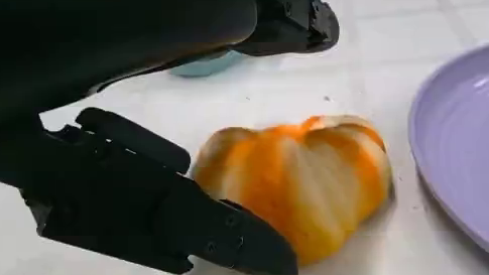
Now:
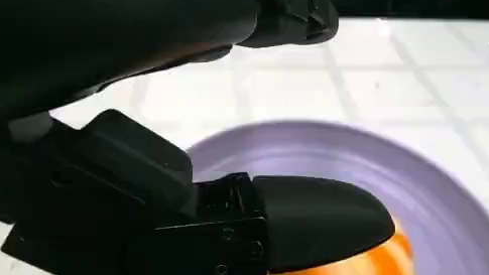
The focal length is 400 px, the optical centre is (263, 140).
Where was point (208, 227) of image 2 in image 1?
moved
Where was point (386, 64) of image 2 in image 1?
out of view
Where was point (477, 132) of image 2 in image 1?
out of view
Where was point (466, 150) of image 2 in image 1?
out of view
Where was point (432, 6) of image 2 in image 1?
out of view
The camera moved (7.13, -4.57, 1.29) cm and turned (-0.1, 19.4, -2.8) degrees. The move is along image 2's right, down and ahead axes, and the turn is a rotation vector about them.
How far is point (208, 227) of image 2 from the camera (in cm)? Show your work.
Same point in image 1: it moved, so can't triangulate
Depth by eye ≈ 9.7 cm
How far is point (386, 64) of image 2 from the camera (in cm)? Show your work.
Same point in image 1: out of view, so can't triangulate
Depth by eye ≈ 41.5 cm
